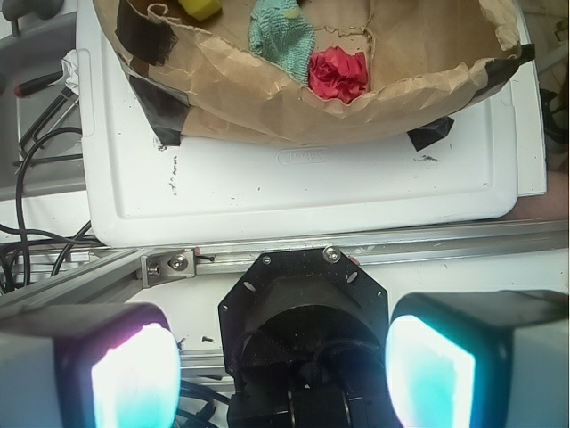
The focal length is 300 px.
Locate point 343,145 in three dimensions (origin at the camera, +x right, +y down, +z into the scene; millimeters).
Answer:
(69, -68, 279)

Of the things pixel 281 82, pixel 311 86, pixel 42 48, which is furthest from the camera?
pixel 42 48

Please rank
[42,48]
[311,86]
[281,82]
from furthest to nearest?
[42,48]
[311,86]
[281,82]

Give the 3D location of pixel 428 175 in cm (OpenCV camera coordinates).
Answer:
(15.2, -4.1, 27.7)

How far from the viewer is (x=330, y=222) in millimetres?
280

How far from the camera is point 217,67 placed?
0.150 metres

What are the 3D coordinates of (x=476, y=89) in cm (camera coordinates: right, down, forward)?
(11.4, -7.1, 15.4)

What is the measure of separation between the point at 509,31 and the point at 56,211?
1.377 feet

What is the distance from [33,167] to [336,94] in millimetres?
344

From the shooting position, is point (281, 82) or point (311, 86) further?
point (311, 86)

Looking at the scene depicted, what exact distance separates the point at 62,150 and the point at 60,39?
0.142 meters

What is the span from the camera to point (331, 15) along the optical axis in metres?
0.265

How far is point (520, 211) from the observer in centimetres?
27.7

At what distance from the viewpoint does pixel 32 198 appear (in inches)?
12.55

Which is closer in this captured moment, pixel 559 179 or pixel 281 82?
pixel 281 82

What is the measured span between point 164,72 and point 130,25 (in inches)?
1.13

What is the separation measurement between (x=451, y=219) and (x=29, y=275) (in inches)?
17.67

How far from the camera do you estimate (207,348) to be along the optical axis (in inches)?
11.50

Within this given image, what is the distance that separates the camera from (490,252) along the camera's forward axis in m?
0.278

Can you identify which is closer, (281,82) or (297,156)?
(281,82)

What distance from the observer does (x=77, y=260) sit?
0.301 m

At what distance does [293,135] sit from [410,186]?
157mm

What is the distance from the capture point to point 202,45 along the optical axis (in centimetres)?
14.6
